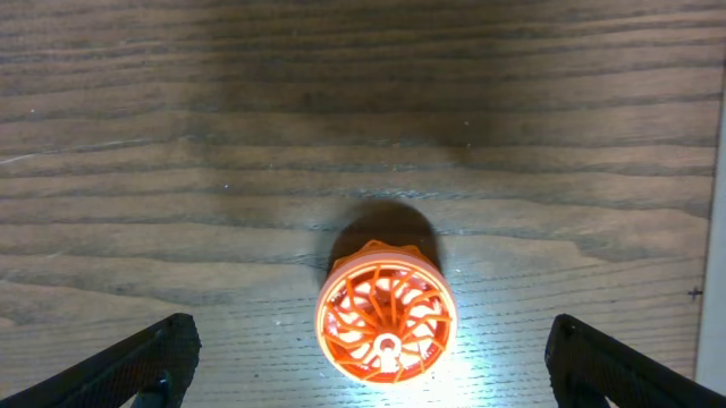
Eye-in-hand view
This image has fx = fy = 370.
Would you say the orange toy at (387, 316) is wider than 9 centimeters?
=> No
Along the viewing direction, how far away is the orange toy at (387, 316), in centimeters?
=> 12.6
